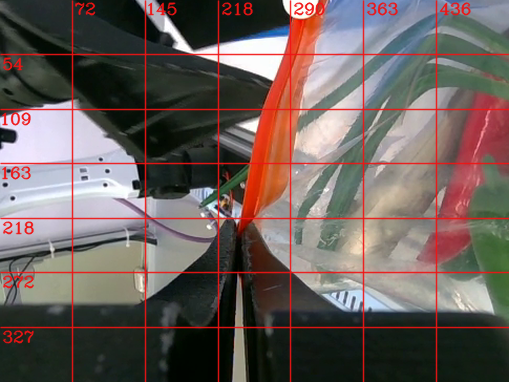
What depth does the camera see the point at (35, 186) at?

0.493 meters

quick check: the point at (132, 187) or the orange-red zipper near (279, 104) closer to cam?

the orange-red zipper near (279, 104)

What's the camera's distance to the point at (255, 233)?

0.145 meters

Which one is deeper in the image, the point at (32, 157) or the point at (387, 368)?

the point at (32, 157)

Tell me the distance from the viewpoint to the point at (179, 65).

0.166 meters

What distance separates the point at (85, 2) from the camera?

0.180 meters

